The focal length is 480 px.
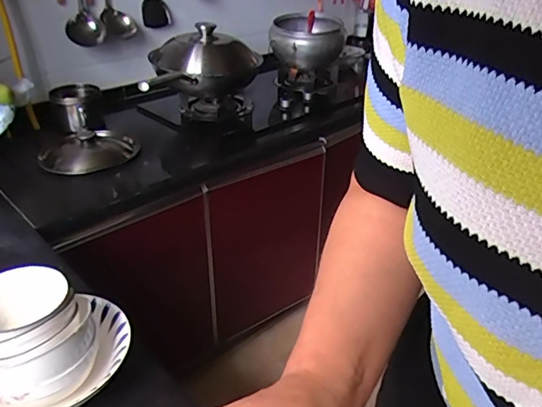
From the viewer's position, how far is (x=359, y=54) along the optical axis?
6.684 ft

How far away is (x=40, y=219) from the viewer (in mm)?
1139

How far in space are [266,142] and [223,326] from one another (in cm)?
60.3

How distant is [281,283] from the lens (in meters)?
1.619

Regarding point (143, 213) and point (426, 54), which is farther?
point (143, 213)

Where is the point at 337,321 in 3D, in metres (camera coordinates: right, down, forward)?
(0.041, 0.074, 0.302)

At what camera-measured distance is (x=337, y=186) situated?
1.569 meters

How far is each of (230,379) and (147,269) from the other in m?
0.494

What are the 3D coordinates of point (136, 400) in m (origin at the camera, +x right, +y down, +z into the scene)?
(-0.165, 0.240, 0.586)

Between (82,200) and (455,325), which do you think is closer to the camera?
(455,325)

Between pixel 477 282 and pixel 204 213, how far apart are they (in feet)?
3.670

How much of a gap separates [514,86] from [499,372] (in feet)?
0.411

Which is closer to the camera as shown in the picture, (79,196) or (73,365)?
(73,365)

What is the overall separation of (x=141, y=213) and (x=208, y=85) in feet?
1.456

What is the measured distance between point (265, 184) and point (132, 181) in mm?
472

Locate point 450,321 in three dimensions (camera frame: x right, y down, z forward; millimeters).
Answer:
(88, 58, 235)

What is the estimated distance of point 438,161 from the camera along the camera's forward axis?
22.4cm

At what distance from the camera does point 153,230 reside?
46.59 inches

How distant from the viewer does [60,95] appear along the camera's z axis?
1343 mm

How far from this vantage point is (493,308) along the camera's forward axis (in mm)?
204

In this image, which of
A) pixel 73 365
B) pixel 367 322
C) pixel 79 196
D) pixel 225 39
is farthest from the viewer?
pixel 225 39

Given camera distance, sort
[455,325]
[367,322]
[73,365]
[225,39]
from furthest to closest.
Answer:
[225,39] → [73,365] → [367,322] → [455,325]

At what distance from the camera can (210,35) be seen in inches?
55.78
